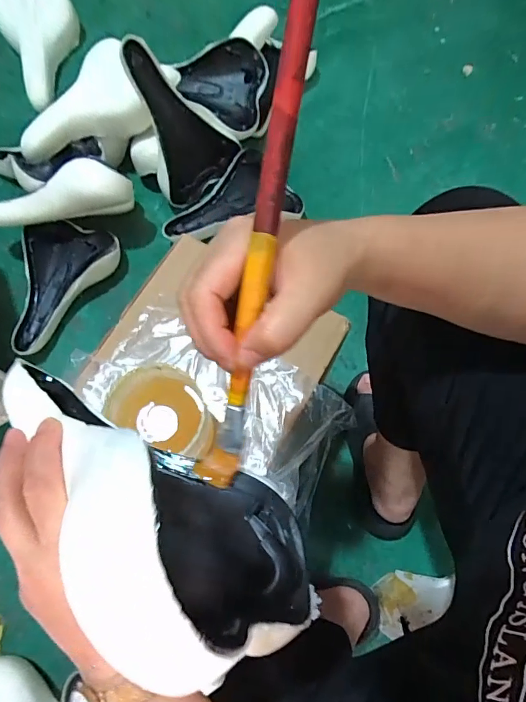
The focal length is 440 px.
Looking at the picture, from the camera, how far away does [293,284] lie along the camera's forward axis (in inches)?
9.50

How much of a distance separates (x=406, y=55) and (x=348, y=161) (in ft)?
1.170

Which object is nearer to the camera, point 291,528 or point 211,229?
point 291,528

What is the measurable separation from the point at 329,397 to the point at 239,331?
27.6 cm

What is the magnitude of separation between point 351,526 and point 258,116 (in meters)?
0.774

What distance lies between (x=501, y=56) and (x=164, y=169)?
84.9 centimetres

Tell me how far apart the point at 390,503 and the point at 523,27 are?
1.264 m

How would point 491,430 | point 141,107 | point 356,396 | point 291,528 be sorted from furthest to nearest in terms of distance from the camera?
point 141,107 → point 356,396 → point 491,430 → point 291,528

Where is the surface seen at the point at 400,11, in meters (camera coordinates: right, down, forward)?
(0.341, -0.823, 1.186)

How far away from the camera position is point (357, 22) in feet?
3.751

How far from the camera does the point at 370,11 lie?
1172 mm

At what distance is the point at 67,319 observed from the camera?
769 mm

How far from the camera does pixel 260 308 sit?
24.5 cm

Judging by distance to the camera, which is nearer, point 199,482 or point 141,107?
point 199,482

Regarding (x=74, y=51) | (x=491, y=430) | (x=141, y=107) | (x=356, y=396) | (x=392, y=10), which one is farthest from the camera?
(x=392, y=10)

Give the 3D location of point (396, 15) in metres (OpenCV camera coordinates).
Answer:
(0.328, -0.809, 1.178)

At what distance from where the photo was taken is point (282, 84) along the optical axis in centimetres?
20.4

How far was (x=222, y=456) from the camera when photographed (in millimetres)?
288

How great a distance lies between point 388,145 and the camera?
38.42 inches

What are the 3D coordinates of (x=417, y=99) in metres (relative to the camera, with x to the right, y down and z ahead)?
(0.341, -0.543, 1.036)

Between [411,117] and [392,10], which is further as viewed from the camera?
[392,10]

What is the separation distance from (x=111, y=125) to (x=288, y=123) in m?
0.742

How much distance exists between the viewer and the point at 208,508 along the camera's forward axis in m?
0.279
